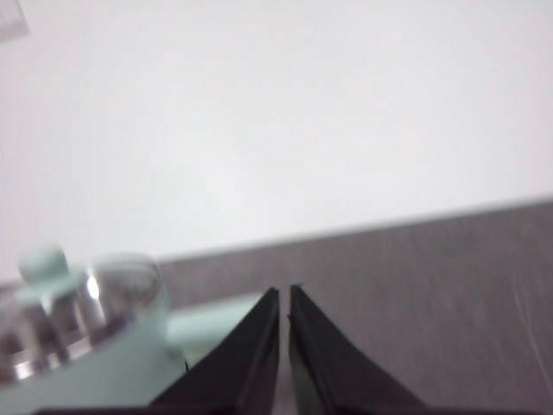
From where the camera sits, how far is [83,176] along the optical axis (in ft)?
2.614

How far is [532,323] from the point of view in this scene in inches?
15.29

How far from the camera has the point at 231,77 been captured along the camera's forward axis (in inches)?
27.46

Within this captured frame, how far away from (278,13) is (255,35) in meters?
0.051

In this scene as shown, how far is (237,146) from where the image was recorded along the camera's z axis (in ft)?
2.417

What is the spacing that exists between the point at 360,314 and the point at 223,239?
15.57 inches

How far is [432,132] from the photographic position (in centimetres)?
68.2

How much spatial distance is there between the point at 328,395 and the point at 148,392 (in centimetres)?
25.9

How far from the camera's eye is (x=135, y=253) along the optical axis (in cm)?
83.5

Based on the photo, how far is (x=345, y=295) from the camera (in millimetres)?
519

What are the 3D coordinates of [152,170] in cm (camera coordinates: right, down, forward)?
(-24.1, -7.2, 77.2)

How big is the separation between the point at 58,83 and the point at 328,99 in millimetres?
502

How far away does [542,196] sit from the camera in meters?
0.687

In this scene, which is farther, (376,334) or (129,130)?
(129,130)

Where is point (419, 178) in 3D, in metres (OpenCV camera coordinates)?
(0.258, -0.053, 0.708)

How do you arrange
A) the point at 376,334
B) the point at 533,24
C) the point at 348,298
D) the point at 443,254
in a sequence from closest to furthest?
the point at 376,334
the point at 348,298
the point at 443,254
the point at 533,24

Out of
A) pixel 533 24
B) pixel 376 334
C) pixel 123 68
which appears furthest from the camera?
pixel 123 68

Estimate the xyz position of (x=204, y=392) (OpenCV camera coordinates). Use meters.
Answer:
(-0.013, 0.033, 0.070)

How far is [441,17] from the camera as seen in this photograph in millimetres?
627

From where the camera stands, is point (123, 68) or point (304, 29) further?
point (123, 68)

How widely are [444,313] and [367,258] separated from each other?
0.609ft

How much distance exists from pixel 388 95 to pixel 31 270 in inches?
22.96
